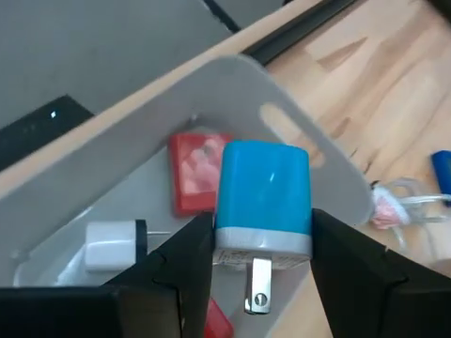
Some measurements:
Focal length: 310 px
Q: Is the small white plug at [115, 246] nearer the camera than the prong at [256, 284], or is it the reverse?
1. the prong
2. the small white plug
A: 1.
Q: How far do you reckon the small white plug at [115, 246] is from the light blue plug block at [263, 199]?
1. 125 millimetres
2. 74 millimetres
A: 1.
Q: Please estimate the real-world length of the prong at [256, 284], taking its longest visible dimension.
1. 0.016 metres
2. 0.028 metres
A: 1.
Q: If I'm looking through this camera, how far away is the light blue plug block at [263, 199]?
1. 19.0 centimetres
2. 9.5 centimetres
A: 2.
